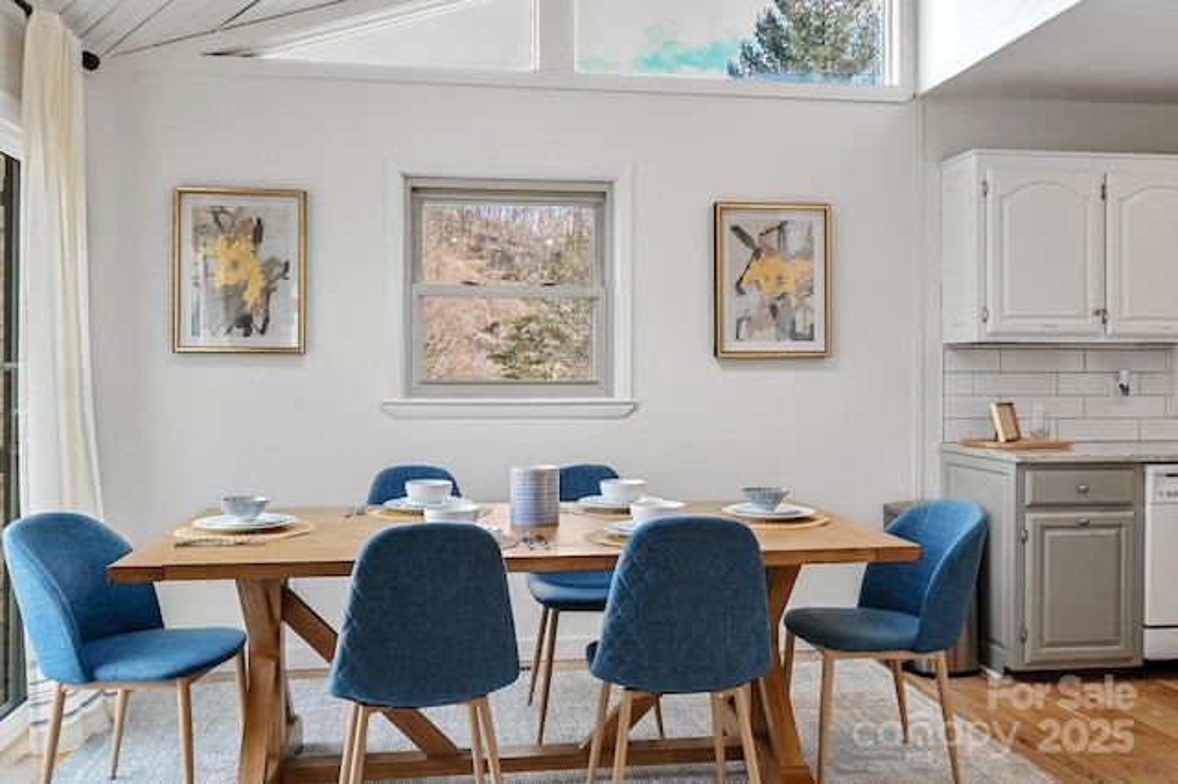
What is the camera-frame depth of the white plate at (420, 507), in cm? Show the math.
Opposite edges: (383, 505), (459, 503)
Real span across the line of sight ≈ 23.0 cm
Span in pixels = sqrt((459 - 383)^2 + (505 - 503)^2) = 76 px
Focal length ≈ 990 px
Distance from the camera = focal length * real span / span in pixels = 990 * 23.0 / 76 = 299.6 cm
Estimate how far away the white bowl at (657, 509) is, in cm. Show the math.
Opposite edges: (630, 515), (683, 502)
Real span across the line of sight ≈ 15.1 cm
Span in pixels = sqrt((683 - 630)^2 + (515 - 502)^2) = 55 px
Distance from the camera = focal length * real span / span in pixels = 990 * 15.1 / 55 = 271.8 cm
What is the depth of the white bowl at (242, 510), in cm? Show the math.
Opposite edges: (220, 502), (269, 502)
Real span across the line of sight ≈ 13.1 cm
Span in pixels = 269 - 220 = 49 px
Distance from the camera = focal length * real span / span in pixels = 990 * 13.1 / 49 = 264.7 cm
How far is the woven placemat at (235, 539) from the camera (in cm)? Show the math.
Opposite edges: (171, 537), (312, 531)
Real span across the line of sight ≈ 37.1 cm
Span in pixels = sqrt((312 - 171)^2 + (537 - 531)^2) = 141 px
Distance from the camera = focal length * real span / span in pixels = 990 * 37.1 / 141 = 260.5 cm
